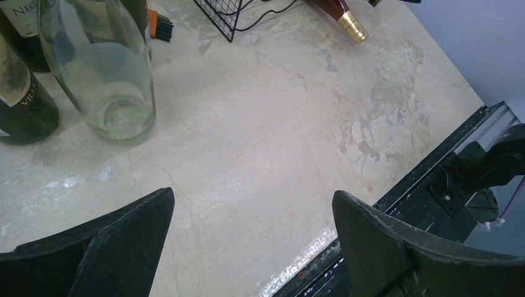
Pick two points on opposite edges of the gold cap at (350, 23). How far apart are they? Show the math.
Physical span: about 6.3 cm
Endpoints: (343, 15), (364, 39)
Span in the image = sqrt((364 - 343)^2 + (39 - 15)^2) = 32 px
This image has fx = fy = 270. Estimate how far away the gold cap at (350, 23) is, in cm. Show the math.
Depth = focal length * physical span / span in the image = 270 * 6.3 / 32 = 53.2 cm
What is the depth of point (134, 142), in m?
0.357
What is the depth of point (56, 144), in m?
0.328
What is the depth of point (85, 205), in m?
0.316
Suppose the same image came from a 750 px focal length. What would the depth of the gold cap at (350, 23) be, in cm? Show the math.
Depth = focal length * physical span / span in the image = 750 * 6.3 / 32 = 147.7 cm
